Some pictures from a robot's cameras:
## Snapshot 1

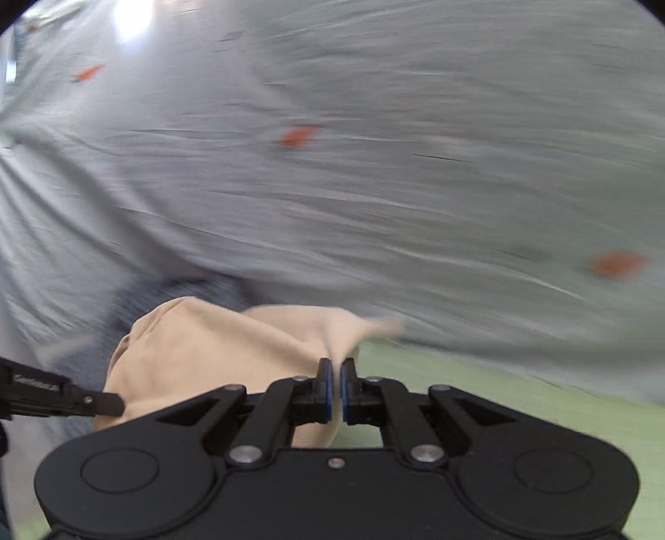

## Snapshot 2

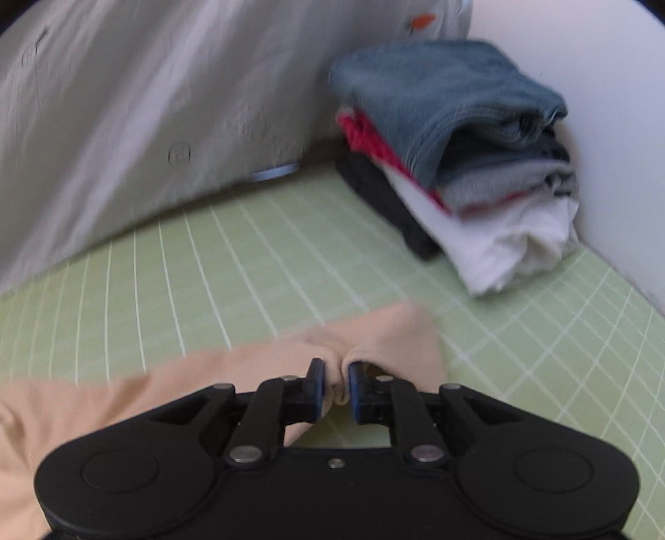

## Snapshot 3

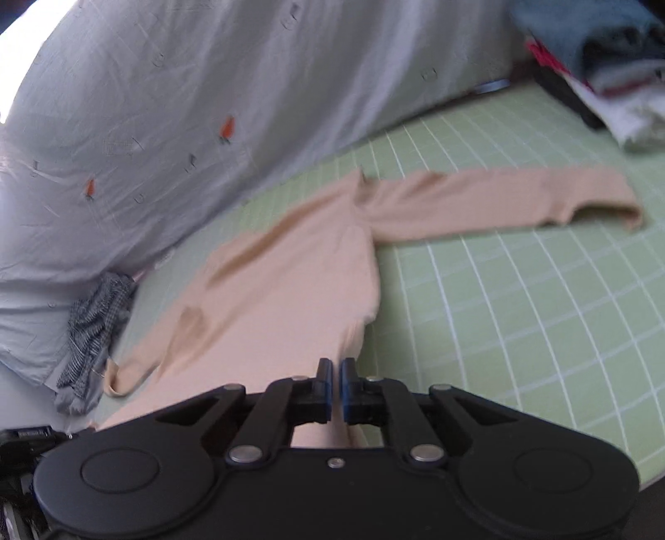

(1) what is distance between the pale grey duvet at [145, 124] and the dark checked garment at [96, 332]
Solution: approx. 543 mm
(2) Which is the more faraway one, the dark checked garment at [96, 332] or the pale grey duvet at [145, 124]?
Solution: the dark checked garment
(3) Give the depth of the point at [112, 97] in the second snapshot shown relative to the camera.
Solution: approx. 236 mm
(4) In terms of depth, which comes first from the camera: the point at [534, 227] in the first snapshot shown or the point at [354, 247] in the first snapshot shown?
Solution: the point at [534, 227] in the first snapshot shown
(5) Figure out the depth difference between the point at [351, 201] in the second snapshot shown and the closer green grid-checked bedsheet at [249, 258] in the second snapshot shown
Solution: approx. 85 mm
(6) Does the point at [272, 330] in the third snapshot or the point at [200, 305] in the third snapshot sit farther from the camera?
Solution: the point at [200, 305] in the third snapshot
